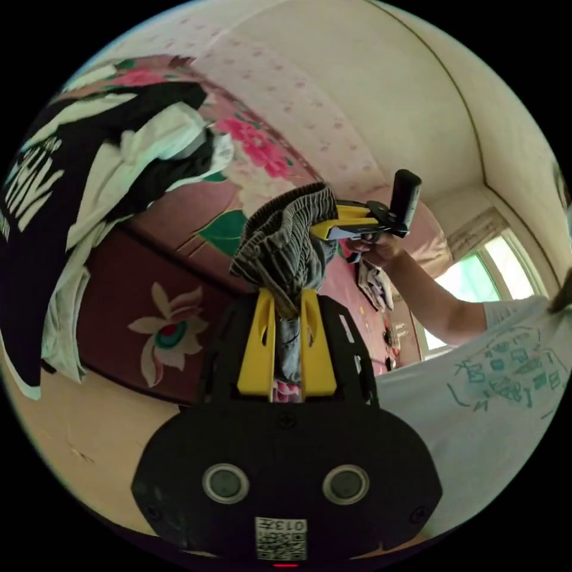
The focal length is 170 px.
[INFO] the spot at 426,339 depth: 136.8 cm
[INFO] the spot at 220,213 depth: 34.8 cm
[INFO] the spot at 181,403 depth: 17.6 cm
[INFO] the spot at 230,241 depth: 34.6 cm
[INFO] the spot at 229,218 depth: 36.6 cm
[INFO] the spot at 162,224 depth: 22.8 cm
